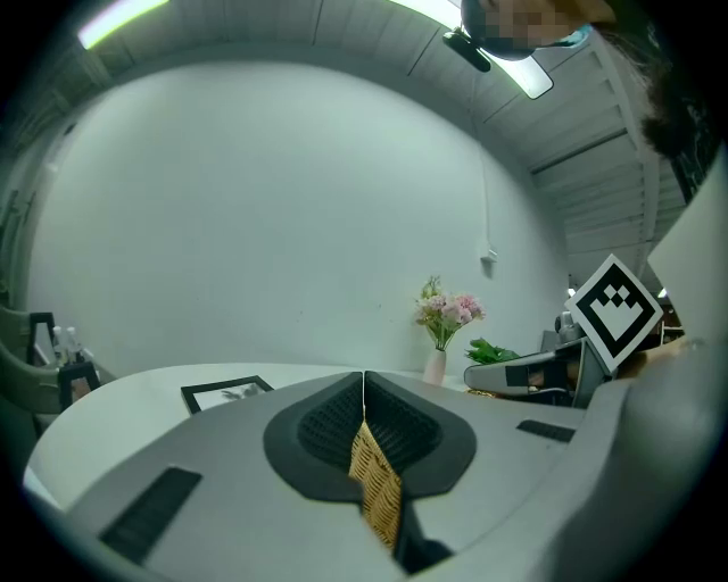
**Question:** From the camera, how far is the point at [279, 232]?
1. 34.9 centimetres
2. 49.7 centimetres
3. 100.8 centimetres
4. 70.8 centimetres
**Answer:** 2

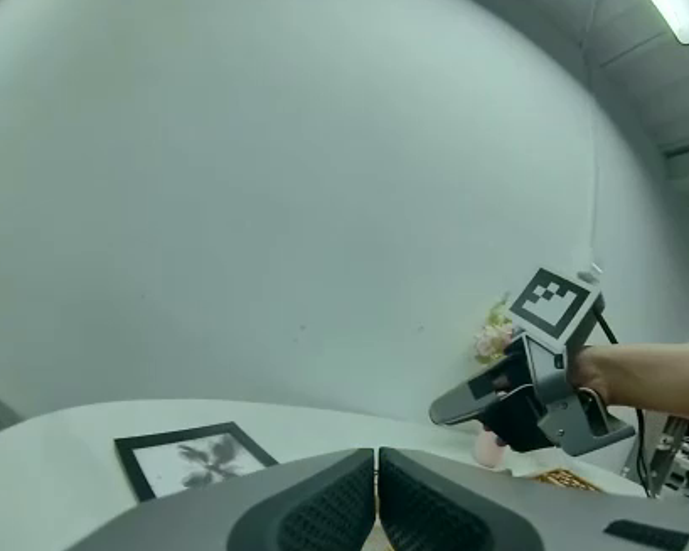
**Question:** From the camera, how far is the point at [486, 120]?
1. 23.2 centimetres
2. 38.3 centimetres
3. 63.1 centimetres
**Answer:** 3

